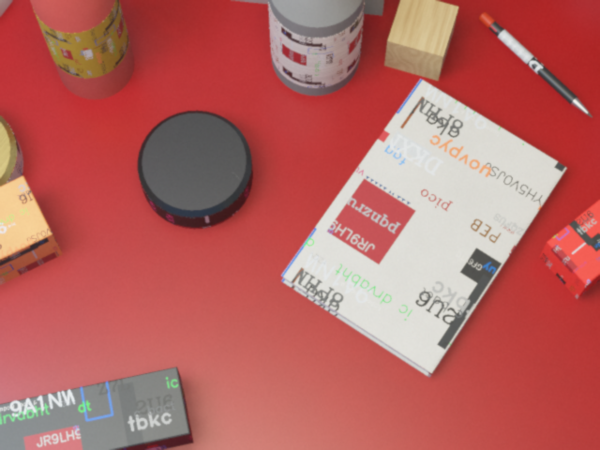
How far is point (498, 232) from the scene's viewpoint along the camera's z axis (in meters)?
1.045

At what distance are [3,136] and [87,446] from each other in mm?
243

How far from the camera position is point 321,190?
1.072 meters

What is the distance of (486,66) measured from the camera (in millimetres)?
1105

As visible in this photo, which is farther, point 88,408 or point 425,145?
point 425,145

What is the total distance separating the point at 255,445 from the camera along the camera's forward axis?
1.010 m

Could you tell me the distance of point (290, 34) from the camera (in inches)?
39.70

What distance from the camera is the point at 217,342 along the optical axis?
3.394ft

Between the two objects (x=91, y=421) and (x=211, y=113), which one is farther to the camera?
(x=211, y=113)

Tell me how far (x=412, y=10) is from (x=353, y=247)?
0.613ft

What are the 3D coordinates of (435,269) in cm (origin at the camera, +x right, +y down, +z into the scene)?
(9.9, 3.3, 103.6)

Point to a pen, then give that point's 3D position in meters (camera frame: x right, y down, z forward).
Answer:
(532,62), at (0.181, -0.126, 1.097)

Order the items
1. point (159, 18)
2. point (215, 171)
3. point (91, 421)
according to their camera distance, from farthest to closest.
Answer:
1. point (159, 18)
2. point (215, 171)
3. point (91, 421)

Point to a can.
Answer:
(195, 169)

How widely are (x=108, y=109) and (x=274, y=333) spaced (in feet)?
0.724

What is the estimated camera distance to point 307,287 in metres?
1.032

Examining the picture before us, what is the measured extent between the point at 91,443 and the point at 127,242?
0.537 ft

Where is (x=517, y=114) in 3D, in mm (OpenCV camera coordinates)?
(169, -85, 1091)

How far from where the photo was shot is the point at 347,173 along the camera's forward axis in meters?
1.076
